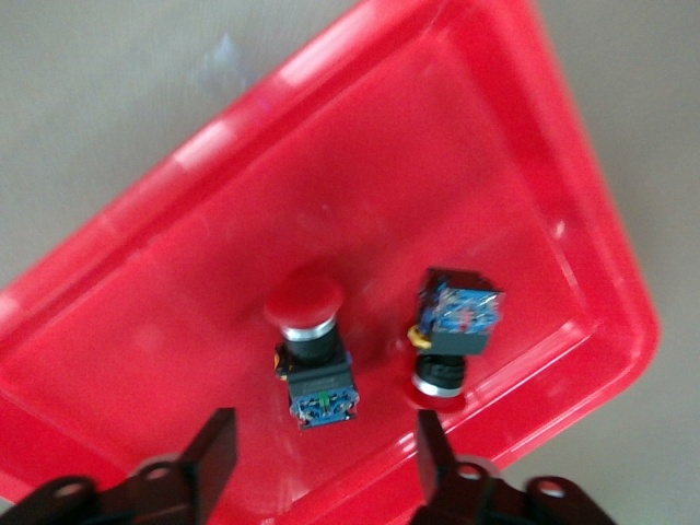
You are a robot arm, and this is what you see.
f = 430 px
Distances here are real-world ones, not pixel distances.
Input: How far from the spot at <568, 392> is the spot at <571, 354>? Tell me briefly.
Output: Just about 2.4 centimetres.
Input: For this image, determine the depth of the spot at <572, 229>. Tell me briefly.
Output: I'd estimate 22.3 centimetres.
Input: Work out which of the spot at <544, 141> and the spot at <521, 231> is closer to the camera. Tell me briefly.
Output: The nearer one is the spot at <544, 141>.
